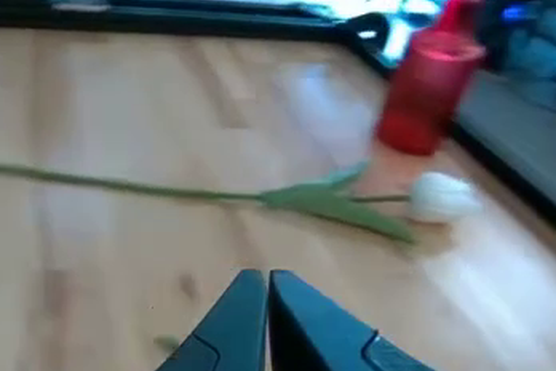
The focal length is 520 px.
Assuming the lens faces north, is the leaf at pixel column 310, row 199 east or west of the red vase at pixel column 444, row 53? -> west
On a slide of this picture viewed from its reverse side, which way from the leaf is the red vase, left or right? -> left
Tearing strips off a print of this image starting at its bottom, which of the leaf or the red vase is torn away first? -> the leaf
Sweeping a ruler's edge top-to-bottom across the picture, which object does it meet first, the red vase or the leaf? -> the red vase
